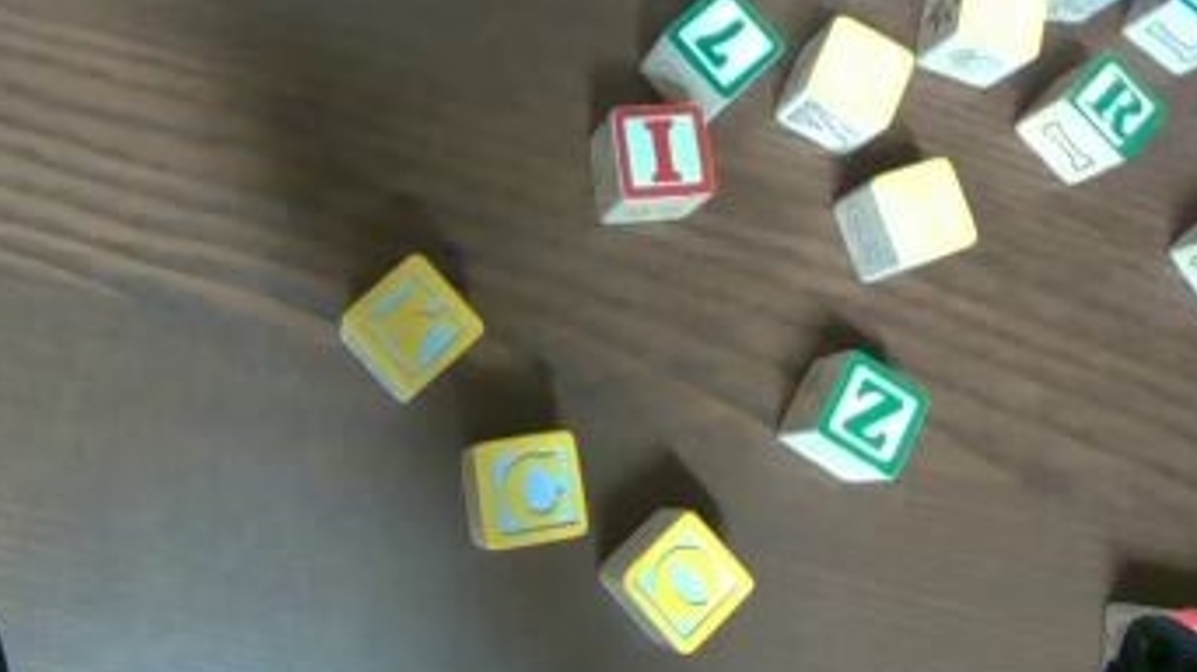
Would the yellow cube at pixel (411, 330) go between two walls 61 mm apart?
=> Yes
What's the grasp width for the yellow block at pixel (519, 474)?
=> 32 mm
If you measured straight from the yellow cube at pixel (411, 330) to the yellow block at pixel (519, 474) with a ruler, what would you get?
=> 51 mm
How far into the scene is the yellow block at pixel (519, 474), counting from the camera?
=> 323 mm
